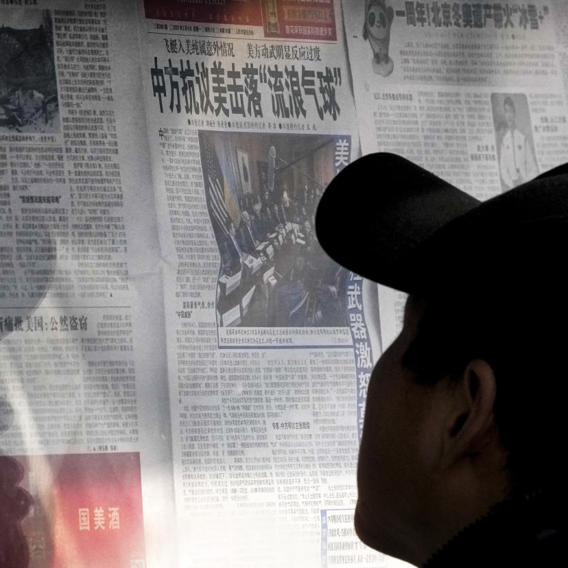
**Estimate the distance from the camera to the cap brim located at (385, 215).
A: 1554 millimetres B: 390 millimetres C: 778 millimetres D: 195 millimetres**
C

